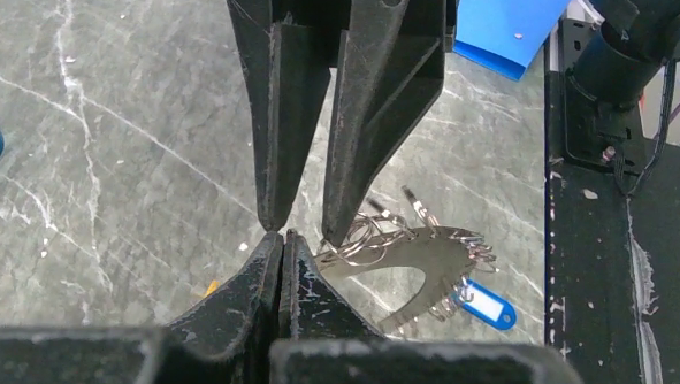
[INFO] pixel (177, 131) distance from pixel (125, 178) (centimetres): 6.2
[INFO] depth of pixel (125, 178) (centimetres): 39.1
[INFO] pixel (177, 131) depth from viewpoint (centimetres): 42.3
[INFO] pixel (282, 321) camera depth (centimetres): 8.4
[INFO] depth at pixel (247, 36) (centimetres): 15.1
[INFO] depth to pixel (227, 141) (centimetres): 42.2
